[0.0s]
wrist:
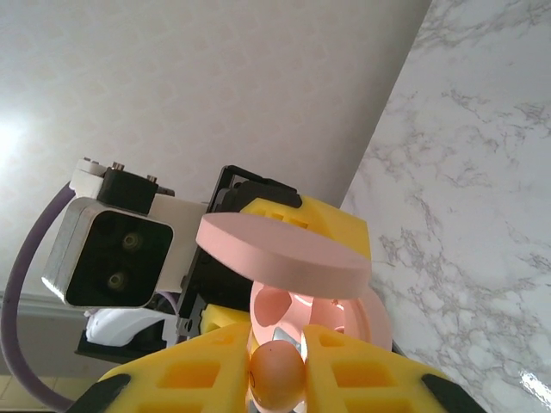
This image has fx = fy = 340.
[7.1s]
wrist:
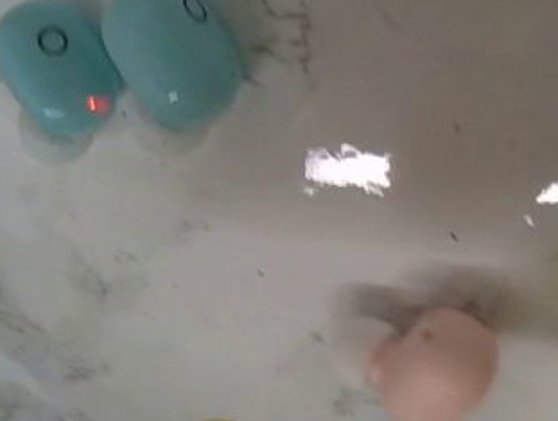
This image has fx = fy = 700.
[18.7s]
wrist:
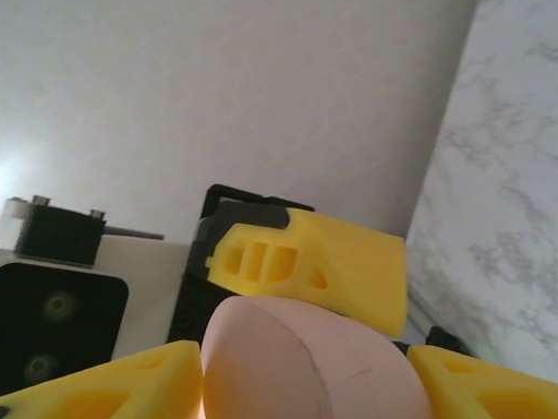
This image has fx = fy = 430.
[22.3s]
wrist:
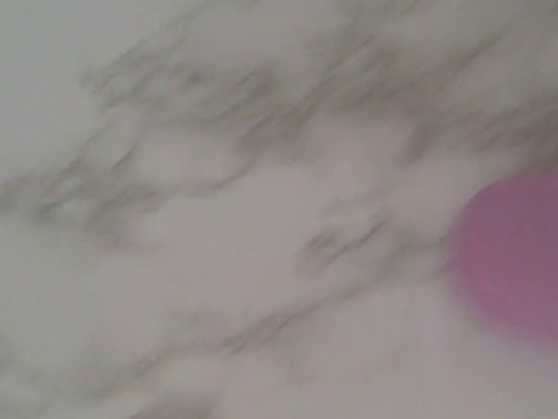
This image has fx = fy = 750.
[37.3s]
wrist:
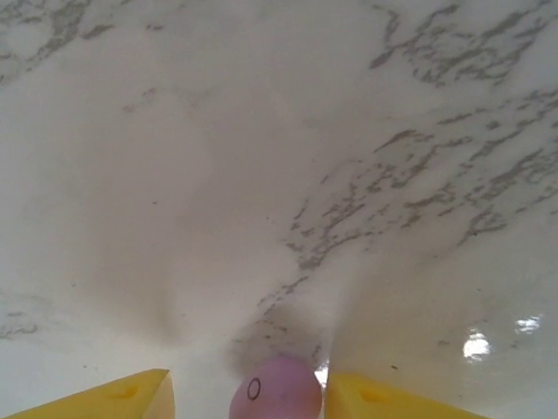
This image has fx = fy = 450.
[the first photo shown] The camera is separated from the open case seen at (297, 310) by 12 cm.
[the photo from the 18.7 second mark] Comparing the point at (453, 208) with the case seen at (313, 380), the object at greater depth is the point at (453, 208).
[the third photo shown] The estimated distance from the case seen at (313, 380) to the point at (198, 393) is 4 cm.
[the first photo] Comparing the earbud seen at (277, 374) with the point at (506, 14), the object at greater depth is the point at (506, 14).
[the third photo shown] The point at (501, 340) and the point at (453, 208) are 20 cm apart.
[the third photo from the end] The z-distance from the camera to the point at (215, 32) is 63 cm.
